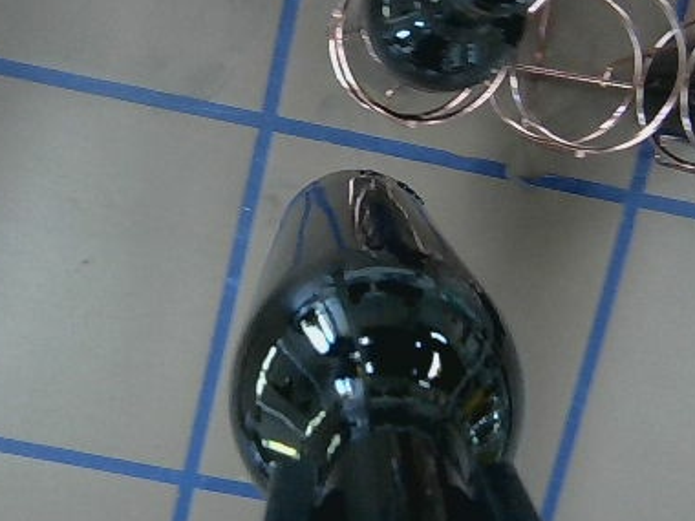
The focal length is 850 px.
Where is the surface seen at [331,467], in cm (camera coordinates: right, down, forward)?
(-0.3, 3.7, 15.7)

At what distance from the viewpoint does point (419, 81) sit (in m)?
0.355

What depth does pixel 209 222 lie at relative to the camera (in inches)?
20.70

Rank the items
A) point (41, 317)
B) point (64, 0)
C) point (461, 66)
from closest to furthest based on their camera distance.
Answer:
point (461, 66)
point (64, 0)
point (41, 317)

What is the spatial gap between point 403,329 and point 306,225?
3.23 inches

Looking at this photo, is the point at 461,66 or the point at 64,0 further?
the point at 64,0

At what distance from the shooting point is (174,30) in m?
0.501

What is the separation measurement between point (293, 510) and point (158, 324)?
0.416m

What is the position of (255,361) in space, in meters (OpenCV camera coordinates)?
(-0.021, 0.023, 0.195)

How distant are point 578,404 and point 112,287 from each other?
1.014 ft

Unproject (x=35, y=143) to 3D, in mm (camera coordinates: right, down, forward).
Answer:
(-191, -72, 511)

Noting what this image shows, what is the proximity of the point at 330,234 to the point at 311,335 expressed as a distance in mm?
51

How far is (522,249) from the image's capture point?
538 mm

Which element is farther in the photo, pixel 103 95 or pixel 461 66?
pixel 103 95

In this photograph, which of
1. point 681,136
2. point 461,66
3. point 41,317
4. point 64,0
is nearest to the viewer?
point 461,66

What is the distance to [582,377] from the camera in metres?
0.557

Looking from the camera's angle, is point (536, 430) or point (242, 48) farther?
point (536, 430)

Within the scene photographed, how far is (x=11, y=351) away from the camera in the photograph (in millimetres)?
537

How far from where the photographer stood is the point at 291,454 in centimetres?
18.2

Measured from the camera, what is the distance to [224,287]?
0.535 meters

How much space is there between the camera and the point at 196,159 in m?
0.518

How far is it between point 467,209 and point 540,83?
0.090 meters

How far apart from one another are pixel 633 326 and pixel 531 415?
0.088m
